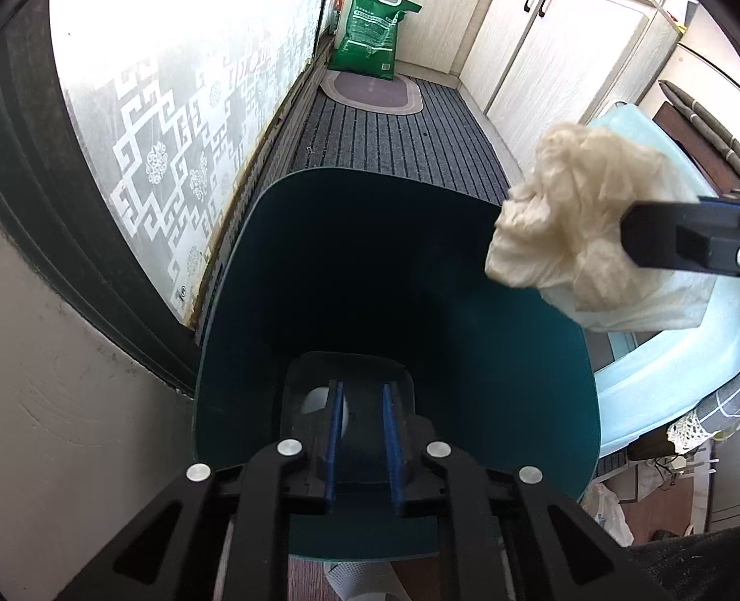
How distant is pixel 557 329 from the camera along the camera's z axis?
18.9 cm

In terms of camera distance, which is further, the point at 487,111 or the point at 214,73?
the point at 487,111

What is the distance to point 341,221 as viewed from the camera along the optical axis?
0.704ft

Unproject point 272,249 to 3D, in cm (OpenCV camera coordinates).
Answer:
(-6.4, -3.4, 19.2)

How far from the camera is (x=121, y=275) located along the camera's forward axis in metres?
0.12

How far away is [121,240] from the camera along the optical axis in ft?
0.39

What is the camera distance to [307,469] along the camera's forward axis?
71mm

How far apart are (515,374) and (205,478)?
0.775 ft

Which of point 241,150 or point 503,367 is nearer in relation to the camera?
point 503,367

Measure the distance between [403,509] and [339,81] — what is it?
1.17 meters

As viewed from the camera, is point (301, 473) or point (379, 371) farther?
point (379, 371)

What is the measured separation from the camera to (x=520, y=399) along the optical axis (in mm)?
219

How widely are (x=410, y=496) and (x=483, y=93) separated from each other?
3.972 ft

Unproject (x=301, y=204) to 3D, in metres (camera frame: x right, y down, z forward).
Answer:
(-0.045, -0.063, 0.191)

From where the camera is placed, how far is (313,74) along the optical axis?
2.231 feet

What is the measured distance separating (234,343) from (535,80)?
93.2 centimetres

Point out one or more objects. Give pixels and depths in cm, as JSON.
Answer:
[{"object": "small oval mat", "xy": [372, 92], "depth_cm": 87.6}]

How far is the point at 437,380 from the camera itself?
345 mm
